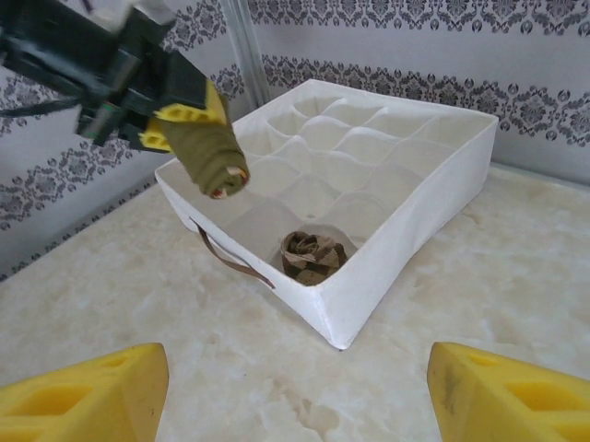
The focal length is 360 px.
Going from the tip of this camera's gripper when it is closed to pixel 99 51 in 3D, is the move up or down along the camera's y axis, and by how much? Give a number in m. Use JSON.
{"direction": "up", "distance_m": 0.151}

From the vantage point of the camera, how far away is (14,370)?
43.6 cm

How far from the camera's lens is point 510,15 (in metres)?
0.443

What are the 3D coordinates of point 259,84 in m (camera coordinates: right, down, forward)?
(-0.083, -0.330, 0.846)

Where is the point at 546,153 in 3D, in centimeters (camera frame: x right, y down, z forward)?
(35.3, -10.1, 50.5)

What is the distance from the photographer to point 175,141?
0.290 m

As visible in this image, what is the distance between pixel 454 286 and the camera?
15.64 inches

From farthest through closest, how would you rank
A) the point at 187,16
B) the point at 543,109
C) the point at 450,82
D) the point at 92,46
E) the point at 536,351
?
the point at 187,16
the point at 450,82
the point at 543,109
the point at 536,351
the point at 92,46

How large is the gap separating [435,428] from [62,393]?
317 millimetres

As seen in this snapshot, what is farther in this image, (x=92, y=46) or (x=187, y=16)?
(x=187, y=16)

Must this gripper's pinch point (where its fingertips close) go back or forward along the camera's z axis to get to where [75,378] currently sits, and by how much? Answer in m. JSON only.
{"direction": "back", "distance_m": 0.025}

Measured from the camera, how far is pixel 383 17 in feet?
1.833

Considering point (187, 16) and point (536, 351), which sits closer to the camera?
point (536, 351)

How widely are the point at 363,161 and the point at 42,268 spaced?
52.4 centimetres

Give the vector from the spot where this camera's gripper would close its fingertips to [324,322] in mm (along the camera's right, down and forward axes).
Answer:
(27, 55, 241)

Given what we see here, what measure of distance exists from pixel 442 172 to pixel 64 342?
1.631 ft

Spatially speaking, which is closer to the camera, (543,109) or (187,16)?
(543,109)

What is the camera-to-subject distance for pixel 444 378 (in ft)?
0.284

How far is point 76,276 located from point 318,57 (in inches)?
22.32

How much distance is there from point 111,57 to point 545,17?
1.548 ft

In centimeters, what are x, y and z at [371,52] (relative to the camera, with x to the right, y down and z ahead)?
(12.8, -29.1, 61.0)

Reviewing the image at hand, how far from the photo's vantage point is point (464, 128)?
17.80 inches

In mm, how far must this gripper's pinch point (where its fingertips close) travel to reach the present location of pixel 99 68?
243

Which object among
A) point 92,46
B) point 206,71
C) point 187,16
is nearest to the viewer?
point 92,46

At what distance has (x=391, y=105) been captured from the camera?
523mm

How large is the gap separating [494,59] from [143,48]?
45.2 centimetres

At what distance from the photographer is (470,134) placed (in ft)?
1.463
